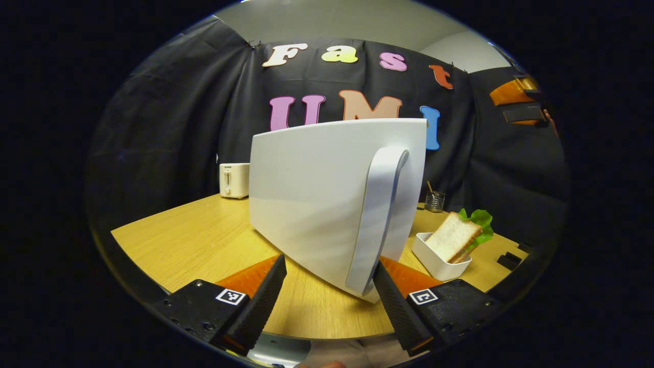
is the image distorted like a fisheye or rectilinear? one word fisheye
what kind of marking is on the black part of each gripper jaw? square black-and-white fiducial tag
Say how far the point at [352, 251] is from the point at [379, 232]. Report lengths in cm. 5.8
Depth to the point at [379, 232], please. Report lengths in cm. 11.0
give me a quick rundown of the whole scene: A gripper with black and orange fingers is facing a white boxy appliance with a big curved handle on a wooden table. A small cream toaster-like appliance sits behind it on the left, and a sandwich with lettuce is in a white container on the right. Black curtains hang behind with colorful letters spelling Fast UMI.
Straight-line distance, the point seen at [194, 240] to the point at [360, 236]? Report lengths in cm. 34.5
